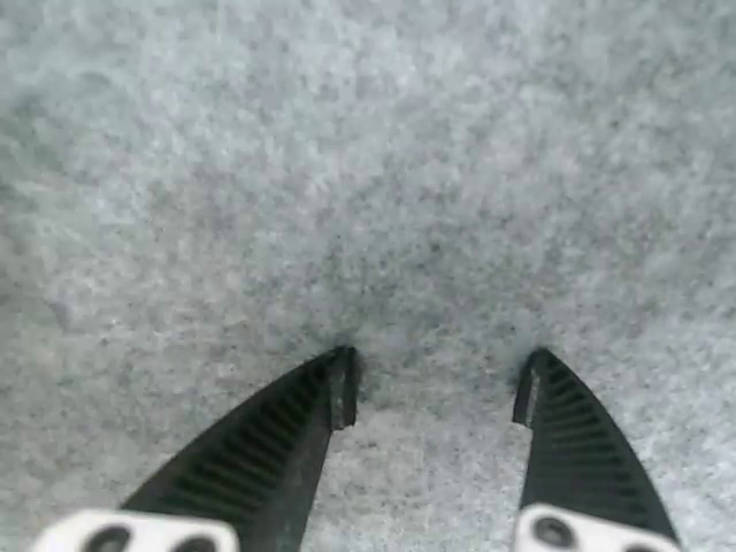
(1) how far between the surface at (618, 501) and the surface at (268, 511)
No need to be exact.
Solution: About 6 centimetres.
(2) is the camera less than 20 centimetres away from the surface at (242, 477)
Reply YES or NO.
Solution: YES.
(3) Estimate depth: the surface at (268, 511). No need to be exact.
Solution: About 9 centimetres.
